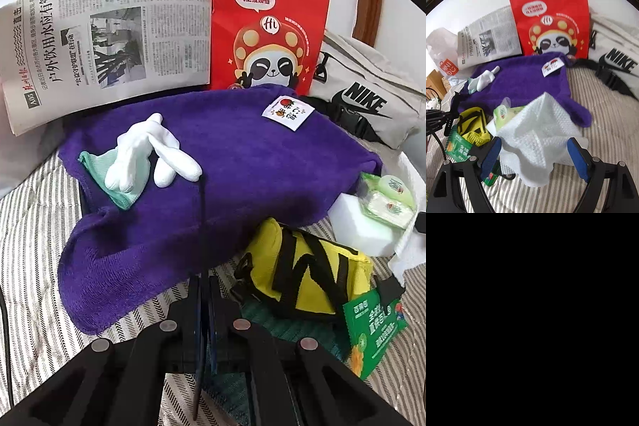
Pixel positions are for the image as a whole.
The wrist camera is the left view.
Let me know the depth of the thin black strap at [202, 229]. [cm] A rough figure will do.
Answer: roughly 13 centimetres
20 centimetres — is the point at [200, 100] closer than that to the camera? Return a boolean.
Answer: false
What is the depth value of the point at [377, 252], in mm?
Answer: roughly 168 millimetres
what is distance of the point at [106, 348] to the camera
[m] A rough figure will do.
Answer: roughly 0.06 metres
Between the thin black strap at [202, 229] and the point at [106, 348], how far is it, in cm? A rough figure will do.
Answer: roughly 9 centimetres
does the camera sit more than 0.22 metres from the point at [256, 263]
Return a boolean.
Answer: false
